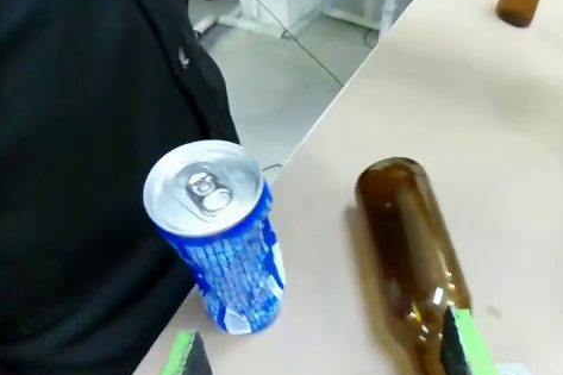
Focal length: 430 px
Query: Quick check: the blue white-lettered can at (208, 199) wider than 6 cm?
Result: nope
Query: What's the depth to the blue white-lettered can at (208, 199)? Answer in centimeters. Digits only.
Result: 17.4
